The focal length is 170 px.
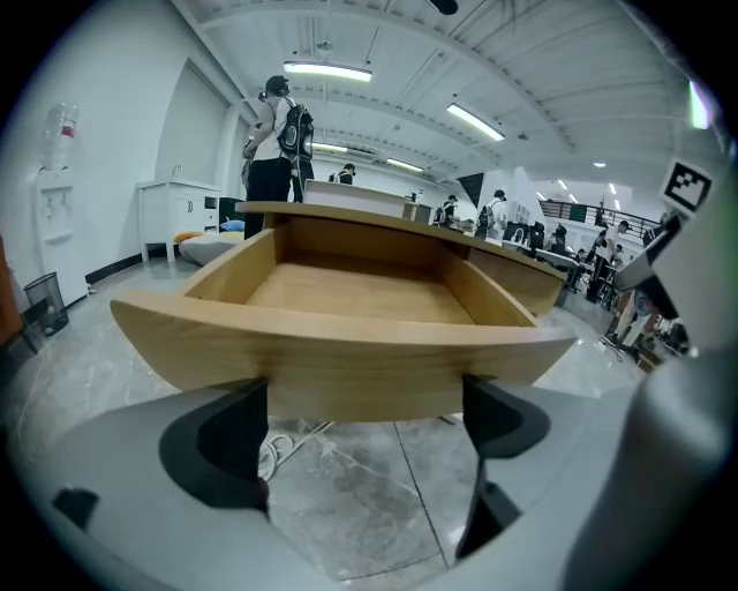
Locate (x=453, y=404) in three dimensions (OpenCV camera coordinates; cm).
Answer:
(6.8, 8.7, 11.8)

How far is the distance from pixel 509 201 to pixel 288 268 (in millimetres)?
4866

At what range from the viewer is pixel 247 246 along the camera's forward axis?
17.1 cm

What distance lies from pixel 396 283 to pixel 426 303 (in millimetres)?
64

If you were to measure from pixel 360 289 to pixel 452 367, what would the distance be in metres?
0.177

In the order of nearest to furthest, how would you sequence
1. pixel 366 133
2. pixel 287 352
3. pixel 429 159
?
1. pixel 287 352
2. pixel 366 133
3. pixel 429 159

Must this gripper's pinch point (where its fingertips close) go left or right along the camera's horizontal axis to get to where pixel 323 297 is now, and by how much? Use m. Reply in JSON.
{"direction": "left", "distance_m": 0.067}

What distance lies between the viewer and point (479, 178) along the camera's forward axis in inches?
158.19

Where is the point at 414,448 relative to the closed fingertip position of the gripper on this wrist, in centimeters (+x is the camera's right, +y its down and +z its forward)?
(9.8, 29.7, 20.5)

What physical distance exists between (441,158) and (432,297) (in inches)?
228.77

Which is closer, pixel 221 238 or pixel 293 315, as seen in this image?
pixel 293 315

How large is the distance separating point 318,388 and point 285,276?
0.203m

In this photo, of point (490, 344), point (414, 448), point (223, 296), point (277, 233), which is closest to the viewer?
point (490, 344)

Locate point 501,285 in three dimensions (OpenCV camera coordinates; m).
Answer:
(0.290, -0.021, 0.327)

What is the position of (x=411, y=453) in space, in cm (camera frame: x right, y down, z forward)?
(9.6, 35.3, 30.4)

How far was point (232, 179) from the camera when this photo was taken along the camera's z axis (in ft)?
8.503

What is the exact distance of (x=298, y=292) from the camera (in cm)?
22.1

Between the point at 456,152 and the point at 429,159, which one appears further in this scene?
the point at 429,159

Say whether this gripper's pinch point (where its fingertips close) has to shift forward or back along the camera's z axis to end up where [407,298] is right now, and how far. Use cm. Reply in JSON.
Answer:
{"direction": "forward", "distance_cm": 15.0}

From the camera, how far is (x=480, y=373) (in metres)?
0.108

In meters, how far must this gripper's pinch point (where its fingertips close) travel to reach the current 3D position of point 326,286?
0.166

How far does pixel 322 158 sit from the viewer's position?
4.415 meters

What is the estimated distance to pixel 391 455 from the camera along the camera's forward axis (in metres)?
0.297

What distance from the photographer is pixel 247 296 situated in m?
0.186

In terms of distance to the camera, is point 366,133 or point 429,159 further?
point 429,159

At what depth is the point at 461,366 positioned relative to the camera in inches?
4.10

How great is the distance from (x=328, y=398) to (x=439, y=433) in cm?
43.4
